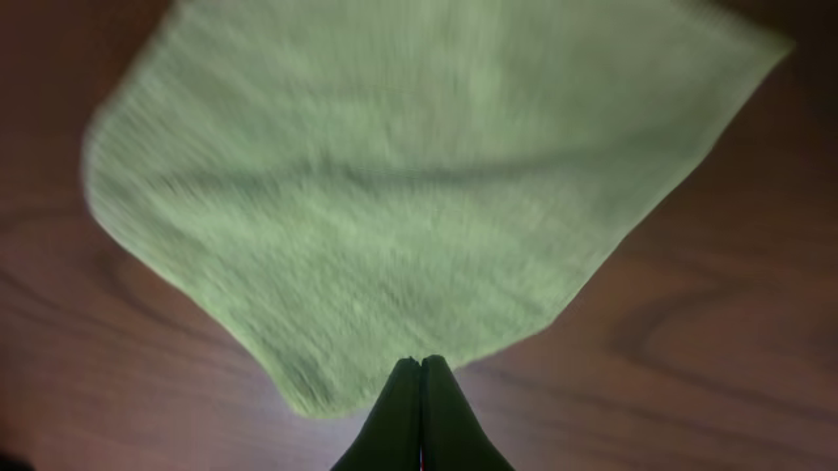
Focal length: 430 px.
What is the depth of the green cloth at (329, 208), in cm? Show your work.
Actual span ≈ 35.1 cm
Edges: (92, 208), (652, 208)
Apparent span = 652 - 92 = 560 px
Depth = focal length * actual span / apparent span = 430 * 35.1 / 560 = 27.0 cm
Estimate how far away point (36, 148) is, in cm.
29.9
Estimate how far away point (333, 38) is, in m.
0.250
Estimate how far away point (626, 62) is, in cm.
21.7
